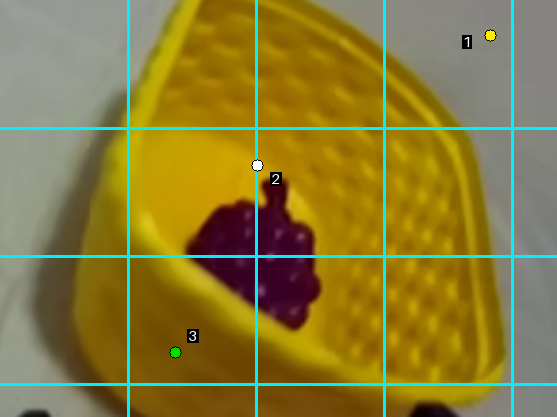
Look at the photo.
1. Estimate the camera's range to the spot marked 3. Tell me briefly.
About 25.4cm.
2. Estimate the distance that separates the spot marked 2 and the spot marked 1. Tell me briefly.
Around 29.7cm.
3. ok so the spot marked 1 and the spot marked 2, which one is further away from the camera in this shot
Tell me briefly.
Looks like the spot marked 1.
